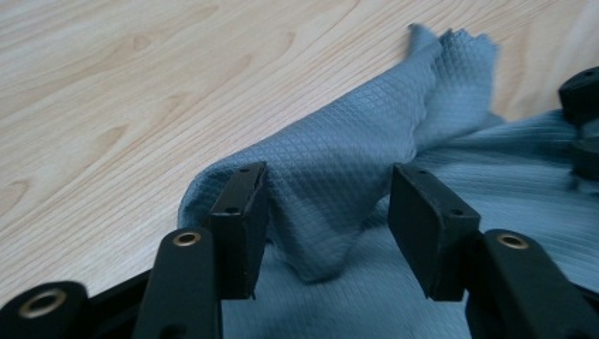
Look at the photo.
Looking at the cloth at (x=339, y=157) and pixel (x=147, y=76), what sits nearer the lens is the cloth at (x=339, y=157).
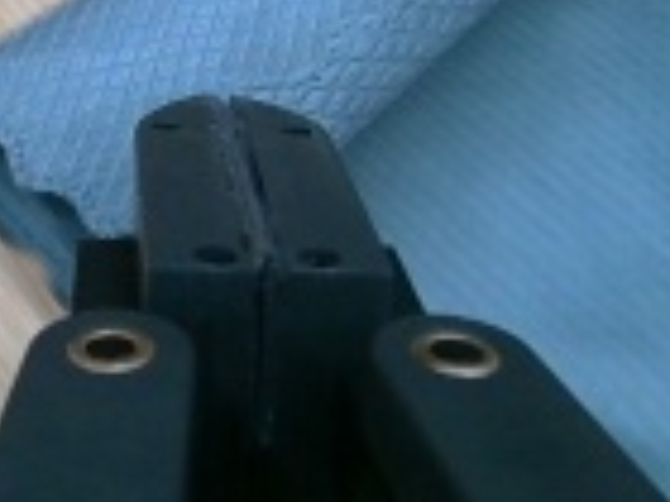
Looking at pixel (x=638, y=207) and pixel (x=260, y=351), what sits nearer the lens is pixel (x=260, y=351).
